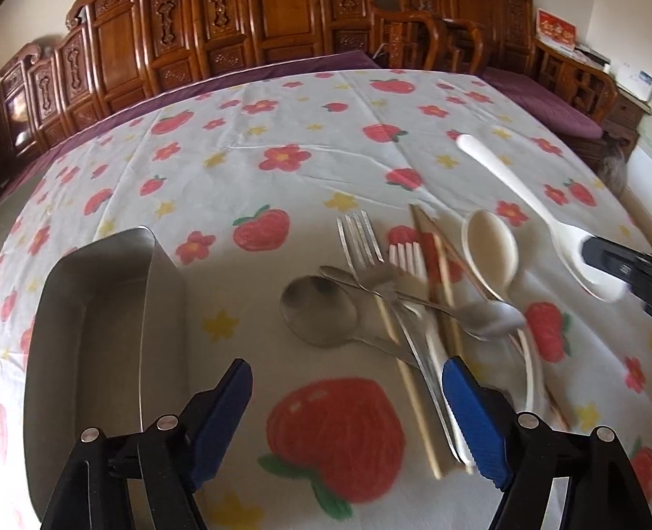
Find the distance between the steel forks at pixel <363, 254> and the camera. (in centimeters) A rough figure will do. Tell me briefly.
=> In this image, the depth of the steel forks at pixel <363, 254> is roughly 22 cm.
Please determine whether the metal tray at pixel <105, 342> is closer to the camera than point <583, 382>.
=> No
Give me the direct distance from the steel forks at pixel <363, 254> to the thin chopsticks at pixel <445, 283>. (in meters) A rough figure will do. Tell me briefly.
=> Straight-line distance, the steel forks at pixel <363, 254> to the thin chopsticks at pixel <445, 283>: 0.06 m.
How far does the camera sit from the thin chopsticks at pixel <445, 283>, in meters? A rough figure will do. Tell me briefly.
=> The distance between the lens and the thin chopsticks at pixel <445, 283> is 0.20 m.
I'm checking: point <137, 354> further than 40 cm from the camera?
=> No
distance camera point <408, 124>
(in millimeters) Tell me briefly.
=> Point <408, 124> has a depth from the camera of 347 mm.
